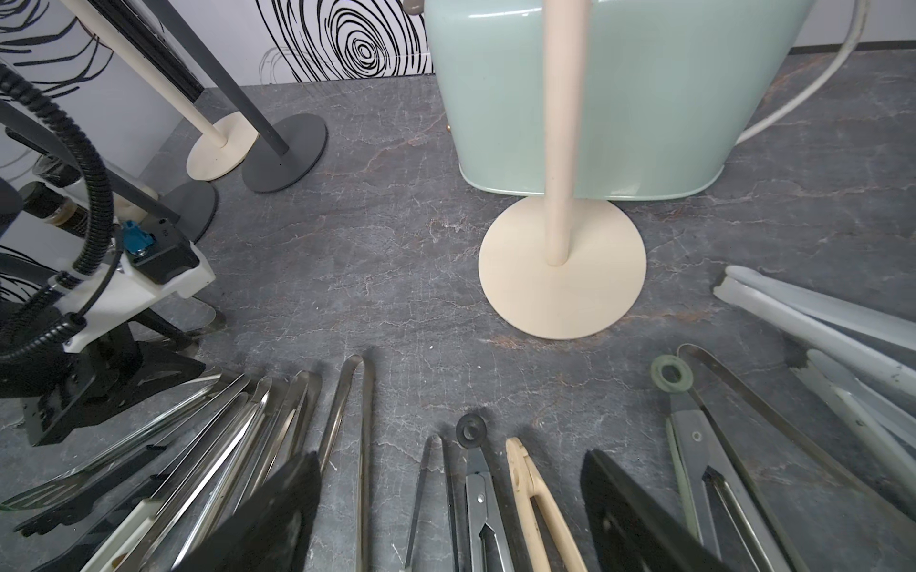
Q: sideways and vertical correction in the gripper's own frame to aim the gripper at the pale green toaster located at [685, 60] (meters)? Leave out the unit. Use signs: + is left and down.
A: [-0.131, -0.113]
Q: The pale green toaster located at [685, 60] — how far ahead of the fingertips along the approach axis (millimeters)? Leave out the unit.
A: 151
